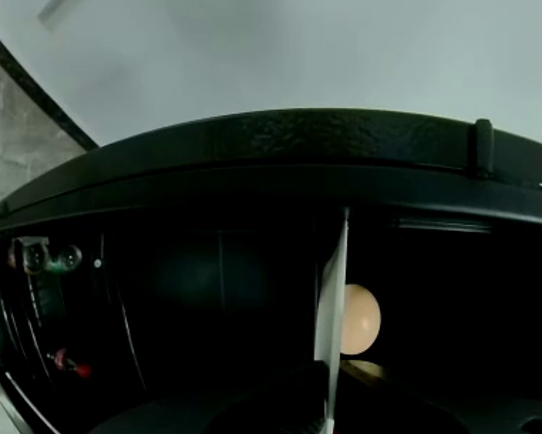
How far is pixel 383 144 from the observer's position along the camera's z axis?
72 millimetres

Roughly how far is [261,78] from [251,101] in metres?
0.057

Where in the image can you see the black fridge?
(155, 278)

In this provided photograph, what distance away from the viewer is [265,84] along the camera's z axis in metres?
0.459

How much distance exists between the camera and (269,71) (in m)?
0.439

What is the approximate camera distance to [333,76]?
1.346 feet

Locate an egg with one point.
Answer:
(359, 319)

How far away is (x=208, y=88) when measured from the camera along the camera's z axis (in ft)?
1.590

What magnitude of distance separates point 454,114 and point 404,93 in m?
0.137

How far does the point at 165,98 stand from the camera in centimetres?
51.2

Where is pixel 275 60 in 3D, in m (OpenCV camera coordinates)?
(-0.006, -0.329, 0.421)

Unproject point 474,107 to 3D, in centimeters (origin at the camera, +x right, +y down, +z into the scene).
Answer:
(43.5, -28.0, 33.5)

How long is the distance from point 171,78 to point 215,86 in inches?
4.63

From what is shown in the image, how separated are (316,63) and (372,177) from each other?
450mm

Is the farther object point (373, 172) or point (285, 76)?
point (285, 76)

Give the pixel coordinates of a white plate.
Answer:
(329, 305)

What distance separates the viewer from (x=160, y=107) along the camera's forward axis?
20.65 inches

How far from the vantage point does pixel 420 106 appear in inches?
15.52
